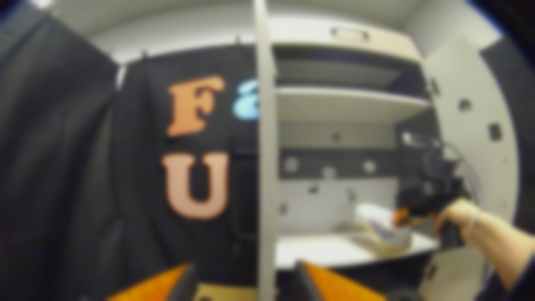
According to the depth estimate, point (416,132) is 586 mm from the camera.
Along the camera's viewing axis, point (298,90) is 499 mm out.
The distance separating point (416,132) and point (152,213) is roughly 1185 mm.
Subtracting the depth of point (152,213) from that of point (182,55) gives 150 mm.
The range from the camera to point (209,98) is 915 mm.
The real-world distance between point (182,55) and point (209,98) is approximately 389 mm.
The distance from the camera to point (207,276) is 787 mm.
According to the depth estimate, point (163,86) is 933 mm from the camera.
